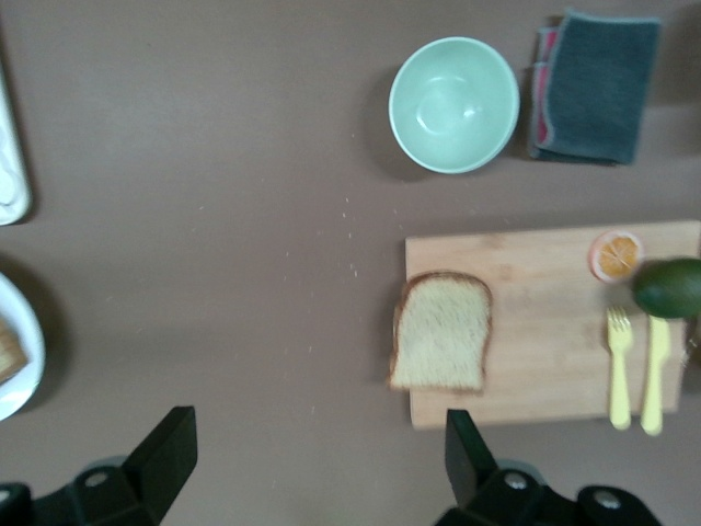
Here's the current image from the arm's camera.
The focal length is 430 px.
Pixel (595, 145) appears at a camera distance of 0.42 m.
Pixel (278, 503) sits 0.57 m from the camera.
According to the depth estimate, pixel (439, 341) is 0.48 m from the camera.
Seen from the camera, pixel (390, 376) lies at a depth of 0.49 m.
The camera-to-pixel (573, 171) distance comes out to 0.46 m.
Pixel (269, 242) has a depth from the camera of 0.48 m.
